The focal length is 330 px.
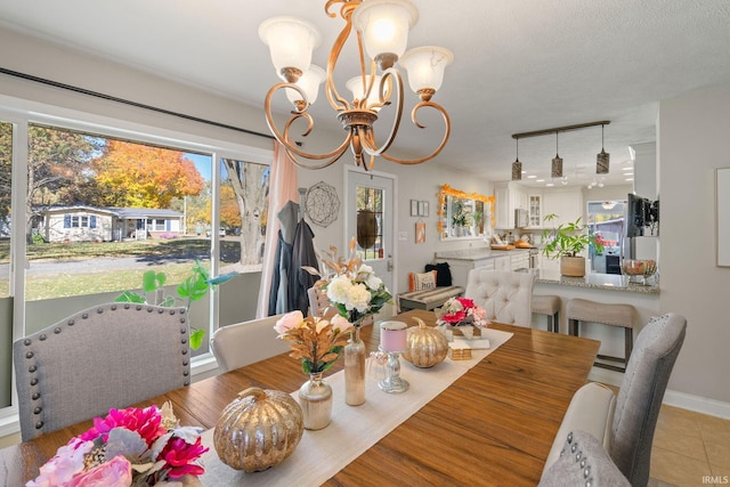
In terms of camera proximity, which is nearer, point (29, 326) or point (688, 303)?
point (29, 326)

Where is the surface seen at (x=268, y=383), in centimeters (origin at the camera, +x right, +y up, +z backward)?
(-37, -54, -127)

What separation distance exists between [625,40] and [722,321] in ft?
7.05

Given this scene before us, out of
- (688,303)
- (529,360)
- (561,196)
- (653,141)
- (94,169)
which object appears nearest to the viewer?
(529,360)

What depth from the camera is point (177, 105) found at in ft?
7.55

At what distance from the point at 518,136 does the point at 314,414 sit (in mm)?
3571

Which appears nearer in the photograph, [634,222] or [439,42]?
[439,42]

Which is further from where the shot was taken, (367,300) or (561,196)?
(561,196)

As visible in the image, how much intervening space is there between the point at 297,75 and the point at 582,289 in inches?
115

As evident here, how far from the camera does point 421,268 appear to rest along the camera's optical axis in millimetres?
4758

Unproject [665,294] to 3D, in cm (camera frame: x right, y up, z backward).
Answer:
(235, -40, -257)

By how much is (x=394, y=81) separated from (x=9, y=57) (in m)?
2.11

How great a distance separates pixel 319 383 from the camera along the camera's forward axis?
0.98 meters

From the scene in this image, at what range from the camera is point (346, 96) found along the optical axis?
8.30 feet

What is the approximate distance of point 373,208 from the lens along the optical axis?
3.97m

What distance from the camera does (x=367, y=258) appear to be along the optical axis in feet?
12.9

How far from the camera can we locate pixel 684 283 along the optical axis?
2510 millimetres

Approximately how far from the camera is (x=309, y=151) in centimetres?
315

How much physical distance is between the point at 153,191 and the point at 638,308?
12.8ft

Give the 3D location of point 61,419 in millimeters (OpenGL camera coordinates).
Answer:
(-974, -563, -1053)

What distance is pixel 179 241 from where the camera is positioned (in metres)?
2.53

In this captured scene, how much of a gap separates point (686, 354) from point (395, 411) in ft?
9.09

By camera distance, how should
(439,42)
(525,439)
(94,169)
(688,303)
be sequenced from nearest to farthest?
1. (525,439)
2. (439,42)
3. (94,169)
4. (688,303)
